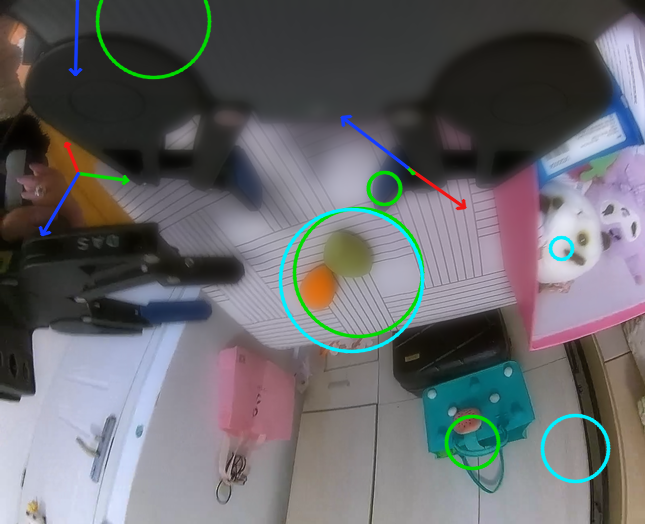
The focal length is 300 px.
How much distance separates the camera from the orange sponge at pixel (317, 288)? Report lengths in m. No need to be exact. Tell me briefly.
0.32 m from the camera.
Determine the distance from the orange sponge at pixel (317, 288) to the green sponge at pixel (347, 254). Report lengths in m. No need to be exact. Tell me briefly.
0.06 m or so.
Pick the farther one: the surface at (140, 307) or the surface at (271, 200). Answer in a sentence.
The surface at (271, 200) is the more distant one.
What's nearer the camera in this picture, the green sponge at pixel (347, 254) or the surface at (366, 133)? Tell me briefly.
The surface at (366, 133), I think.
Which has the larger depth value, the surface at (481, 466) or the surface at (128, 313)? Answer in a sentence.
The surface at (481, 466) is the more distant one.
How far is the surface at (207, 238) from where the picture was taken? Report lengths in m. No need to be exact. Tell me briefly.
Looks like 0.33 m.
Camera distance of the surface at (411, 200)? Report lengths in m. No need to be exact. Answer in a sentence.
The surface at (411, 200) sits about 0.26 m away.
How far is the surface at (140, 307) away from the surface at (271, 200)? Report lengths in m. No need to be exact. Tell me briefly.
Straight line: 0.16 m.
